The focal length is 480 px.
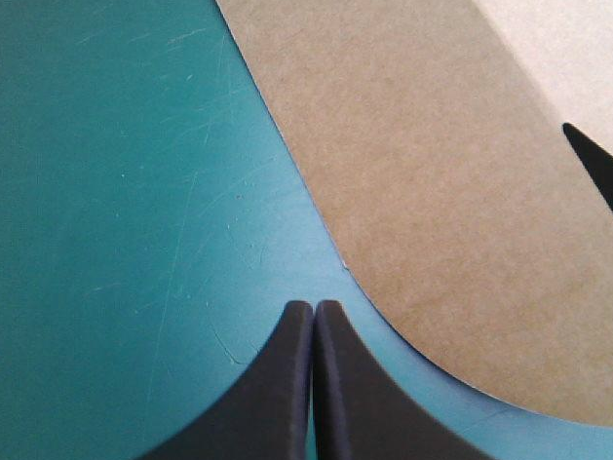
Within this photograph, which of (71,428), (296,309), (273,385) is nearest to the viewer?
(273,385)

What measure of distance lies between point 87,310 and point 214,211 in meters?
0.071

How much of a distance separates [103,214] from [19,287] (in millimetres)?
49

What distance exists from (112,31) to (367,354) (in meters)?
0.238

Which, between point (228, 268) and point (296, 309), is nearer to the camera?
point (296, 309)

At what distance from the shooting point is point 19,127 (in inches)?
9.74

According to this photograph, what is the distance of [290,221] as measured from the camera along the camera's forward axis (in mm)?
216

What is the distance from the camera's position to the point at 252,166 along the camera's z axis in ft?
0.742

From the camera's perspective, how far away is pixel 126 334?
8.38 inches

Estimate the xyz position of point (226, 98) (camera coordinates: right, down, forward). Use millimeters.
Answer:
(-40, -65, 237)

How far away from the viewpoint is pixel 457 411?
0.621 ft

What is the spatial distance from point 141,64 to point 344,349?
0.690 feet

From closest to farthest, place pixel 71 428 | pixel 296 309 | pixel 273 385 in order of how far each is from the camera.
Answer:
pixel 273 385 < pixel 296 309 < pixel 71 428

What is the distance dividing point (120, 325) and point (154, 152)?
8.2 centimetres

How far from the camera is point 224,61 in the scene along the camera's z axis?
0.243 metres

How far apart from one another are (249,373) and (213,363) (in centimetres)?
12.6

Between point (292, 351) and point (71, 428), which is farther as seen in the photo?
point (71, 428)

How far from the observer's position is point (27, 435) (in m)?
0.206

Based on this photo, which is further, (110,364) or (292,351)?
(110,364)

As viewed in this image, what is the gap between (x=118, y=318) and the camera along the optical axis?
215 mm

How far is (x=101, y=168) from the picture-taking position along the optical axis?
23.6cm

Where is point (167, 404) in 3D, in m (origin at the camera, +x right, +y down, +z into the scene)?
(-0.057, 0.072, 0.203)

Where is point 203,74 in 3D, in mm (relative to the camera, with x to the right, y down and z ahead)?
(-52, -79, 242)
